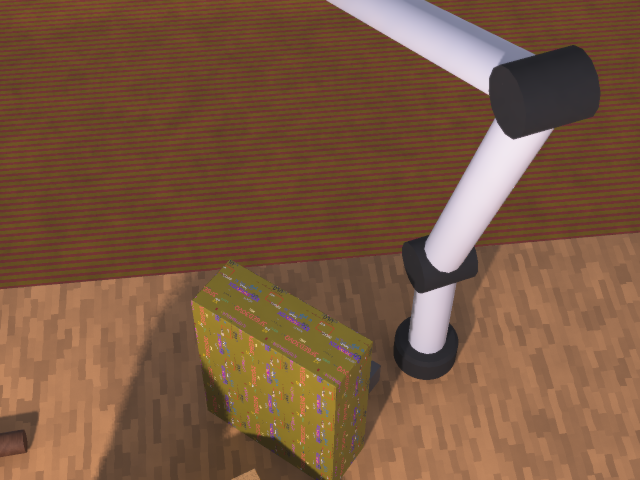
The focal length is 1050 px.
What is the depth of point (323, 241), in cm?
238.4
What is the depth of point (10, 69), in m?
2.726
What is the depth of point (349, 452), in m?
1.082
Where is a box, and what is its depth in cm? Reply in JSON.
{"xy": [283, 371], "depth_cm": 97.1}
